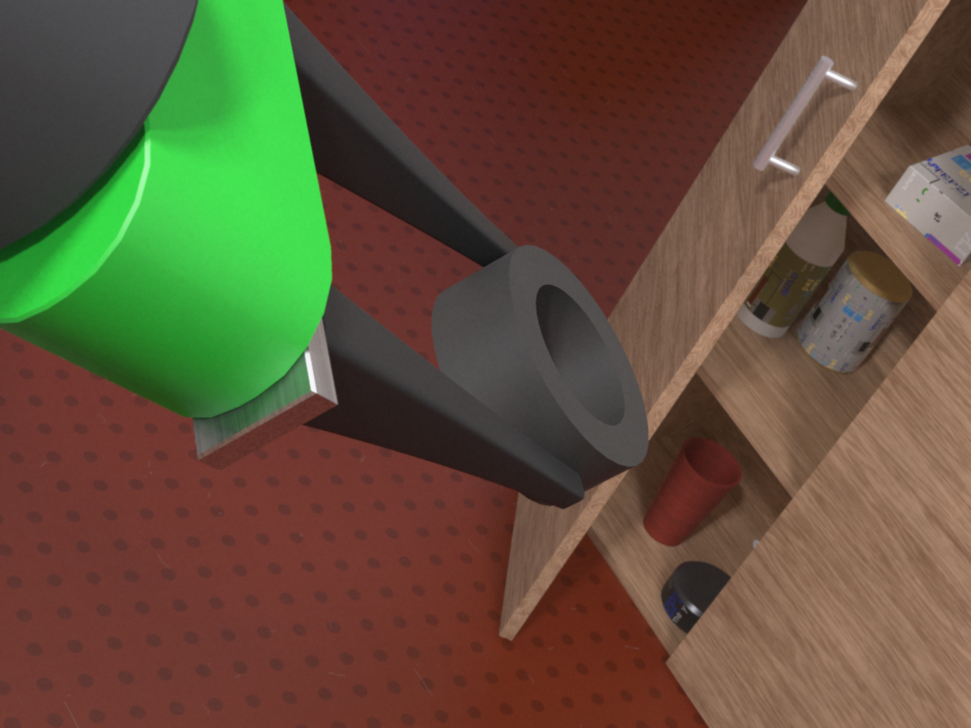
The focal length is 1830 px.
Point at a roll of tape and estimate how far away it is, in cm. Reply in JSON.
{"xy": [523, 370], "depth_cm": 34.9}
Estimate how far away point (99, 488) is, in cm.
169.2
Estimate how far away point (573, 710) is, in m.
1.742
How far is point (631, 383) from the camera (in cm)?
38.8
